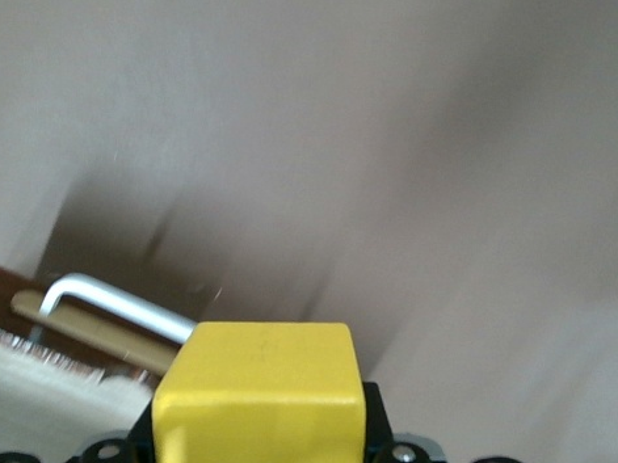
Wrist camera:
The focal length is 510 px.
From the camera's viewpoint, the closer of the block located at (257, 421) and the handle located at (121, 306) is the block.
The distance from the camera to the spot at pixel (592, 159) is 48.8 cm.
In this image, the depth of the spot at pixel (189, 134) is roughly 47.3 cm.
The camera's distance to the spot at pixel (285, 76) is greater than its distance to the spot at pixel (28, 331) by 12.9 cm.
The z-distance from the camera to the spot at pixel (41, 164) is 47.8 cm.
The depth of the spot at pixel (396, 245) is 50.9 cm.
